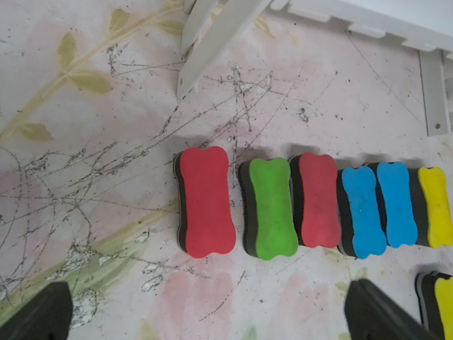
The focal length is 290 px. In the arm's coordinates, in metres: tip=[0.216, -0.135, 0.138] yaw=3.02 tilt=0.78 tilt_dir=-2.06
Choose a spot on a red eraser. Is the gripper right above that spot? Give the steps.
Red eraser: at (314, 168)
Spot straight below the gripper: (152, 251)
Offset right in the picture ≈ 0.130 m
Offset up in the picture ≈ 0.057 m
Picture right, in the arm's axes = (cos(yaw), sin(yaw)) = (cos(3.02), sin(3.02)) = (-0.993, 0.121)
Picture up, in the arm's axes = (-sin(yaw), cos(yaw)) = (-0.121, -0.993)
Move = offset right * picture right + offset up * picture up = 0.130 * (-0.993, 0.121) + 0.057 * (-0.121, -0.993) = (-0.136, -0.041) m
Target = tip + move = (0.216, -0.135) + (-0.136, -0.041) = (0.080, -0.176) m
Distance to move = sqrt((-0.136)^2 + (-0.041)^2) = 0.142 m
Lined up (within 0.02 m)? 0.142 >= 0.02, so no
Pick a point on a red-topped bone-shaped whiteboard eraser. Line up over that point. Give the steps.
Red-topped bone-shaped whiteboard eraser: at (207, 235)
Spot straight below the gripper: (152, 251)
Offset right in the picture ≈ 0.034 m
Offset up in the picture ≈ 0.010 m
Picture right, in the arm's axes = (cos(yaw), sin(yaw)) = (cos(3.02), sin(3.02)) = (-0.993, 0.121)
Picture up, in the arm's axes = (-sin(yaw), cos(yaw)) = (-0.121, -0.993)
Move = offset right * picture right + offset up * picture up = 0.034 * (-0.993, 0.121) + 0.010 * (-0.121, -0.993) = (-0.035, -0.006) m
Target = tip + move = (0.216, -0.135) + (-0.035, -0.006) = (0.181, -0.141) m
Distance to move = sqrt((-0.035)^2 + (-0.006)^2) = 0.036 m
Lined up before the move (within 0.02 m)? 0.036 >= 0.02, so no
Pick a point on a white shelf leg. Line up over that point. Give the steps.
White shelf leg: at (435, 100)
Spot straight below the gripper: (152, 251)
Offset right in the picture ≈ 0.301 m
Offset up in the picture ≈ 0.134 m
Picture right, in the arm's axes = (cos(yaw), sin(yaw)) = (cos(3.02), sin(3.02)) = (-0.993, 0.121)
Picture up, in the arm's axes = (-sin(yaw), cos(yaw)) = (-0.121, -0.993)
Move = offset right * picture right + offset up * picture up = 0.301 * (-0.993, 0.121) + 0.134 * (-0.121, -0.993) = (-0.315, -0.097) m
Target = tip + move = (0.216, -0.135) + (-0.315, -0.097) = (-0.099, -0.232) m
Distance to move = sqrt((-0.315)^2 + (-0.097)^2) = 0.330 m
Lined up before the move (within 0.02 m)? 0.330 >= 0.02, so no
